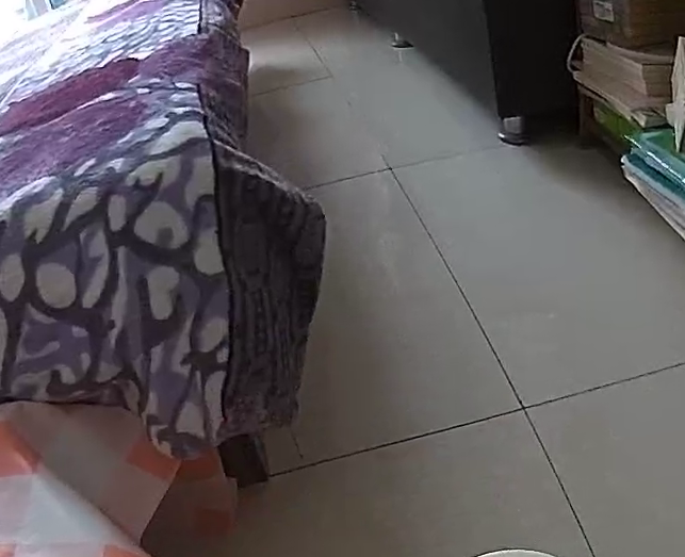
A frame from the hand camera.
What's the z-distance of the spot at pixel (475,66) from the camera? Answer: Approximately 1.120 meters
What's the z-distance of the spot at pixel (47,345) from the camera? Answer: Approximately 0.453 meters
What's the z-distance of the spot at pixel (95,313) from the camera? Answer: Approximately 0.443 meters
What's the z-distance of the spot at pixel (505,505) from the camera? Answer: Approximately 0.574 meters
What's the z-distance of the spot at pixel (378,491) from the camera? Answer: Approximately 0.612 meters
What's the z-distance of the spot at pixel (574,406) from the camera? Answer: Approximately 0.653 meters
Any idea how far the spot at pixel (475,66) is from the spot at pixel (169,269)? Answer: Approximately 0.845 meters
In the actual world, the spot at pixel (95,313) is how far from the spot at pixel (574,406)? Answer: Approximately 0.481 meters
